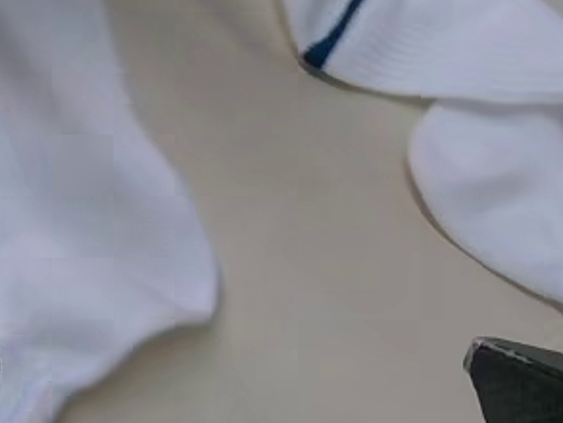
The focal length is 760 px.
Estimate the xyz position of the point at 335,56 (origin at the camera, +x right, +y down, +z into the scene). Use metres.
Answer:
(0.016, -0.049, 0.252)

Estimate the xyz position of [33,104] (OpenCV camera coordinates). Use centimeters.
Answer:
(-7.1, -3.1, 21.2)

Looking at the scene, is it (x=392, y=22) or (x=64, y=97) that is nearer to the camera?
(x=64, y=97)

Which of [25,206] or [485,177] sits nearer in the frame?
[25,206]

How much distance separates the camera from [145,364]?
17.9cm

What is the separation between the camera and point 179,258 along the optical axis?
198 millimetres

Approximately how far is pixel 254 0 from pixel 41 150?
9.7 cm

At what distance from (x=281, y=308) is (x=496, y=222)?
0.243ft

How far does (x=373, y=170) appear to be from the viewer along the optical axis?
0.776ft

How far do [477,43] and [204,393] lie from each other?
0.514ft

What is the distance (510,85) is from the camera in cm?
26.0

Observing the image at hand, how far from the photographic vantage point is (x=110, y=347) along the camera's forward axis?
17.8 cm

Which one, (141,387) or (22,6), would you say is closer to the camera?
(141,387)

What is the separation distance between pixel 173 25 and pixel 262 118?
0.144 ft

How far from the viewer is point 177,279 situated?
0.194m

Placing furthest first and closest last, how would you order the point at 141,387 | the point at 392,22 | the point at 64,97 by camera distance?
the point at 392,22, the point at 64,97, the point at 141,387

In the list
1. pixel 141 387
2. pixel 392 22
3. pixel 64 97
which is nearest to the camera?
pixel 141 387

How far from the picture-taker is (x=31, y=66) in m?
0.220

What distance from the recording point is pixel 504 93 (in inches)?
10.16

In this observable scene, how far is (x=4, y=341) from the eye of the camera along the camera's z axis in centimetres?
17.0

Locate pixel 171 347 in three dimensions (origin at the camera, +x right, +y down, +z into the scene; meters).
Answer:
(-0.027, 0.034, 0.184)

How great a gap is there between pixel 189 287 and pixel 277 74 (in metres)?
0.085

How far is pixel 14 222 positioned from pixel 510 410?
13.6 cm
